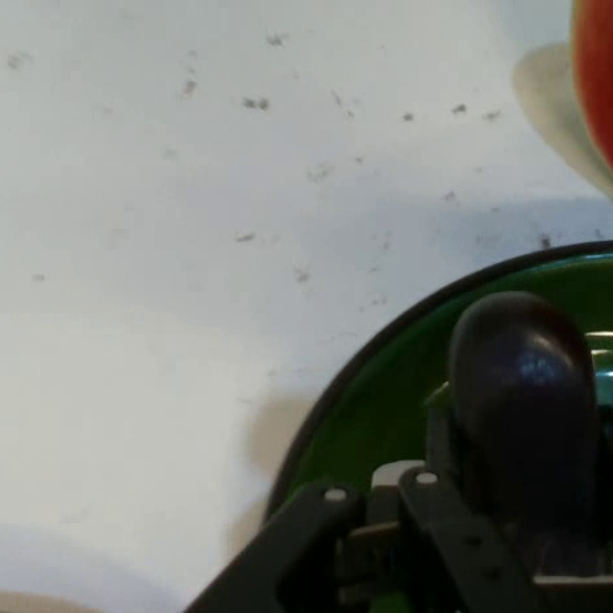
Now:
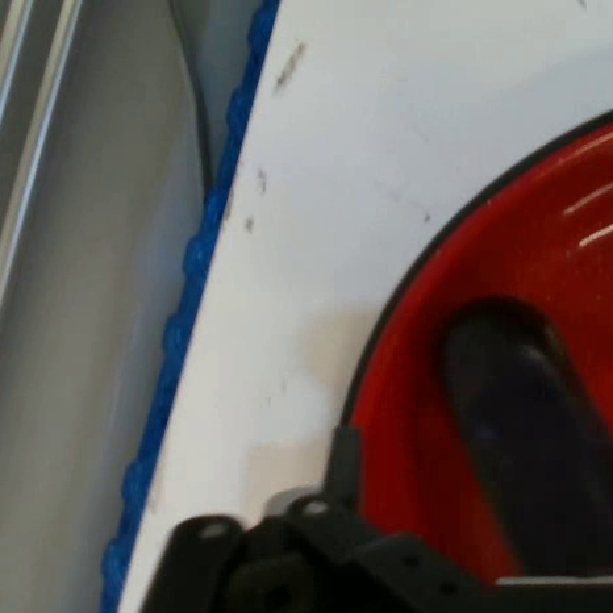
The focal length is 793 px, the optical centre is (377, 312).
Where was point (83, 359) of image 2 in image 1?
out of view
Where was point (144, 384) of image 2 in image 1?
out of view
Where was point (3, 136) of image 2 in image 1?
out of view
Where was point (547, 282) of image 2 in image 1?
out of view
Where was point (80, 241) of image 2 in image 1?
out of view
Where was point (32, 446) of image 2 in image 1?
out of view
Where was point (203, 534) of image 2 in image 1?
on the gripper
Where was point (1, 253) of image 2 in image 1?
out of view
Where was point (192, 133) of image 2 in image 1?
out of view
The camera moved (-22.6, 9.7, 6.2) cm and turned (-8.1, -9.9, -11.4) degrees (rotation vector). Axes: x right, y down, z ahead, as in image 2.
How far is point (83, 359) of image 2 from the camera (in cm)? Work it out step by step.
Match in image 1: out of view, so can't triangulate
Depth ≈ 45.1 cm
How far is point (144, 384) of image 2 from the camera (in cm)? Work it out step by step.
Match in image 1: out of view, so can't triangulate
Depth ≈ 51.3 cm
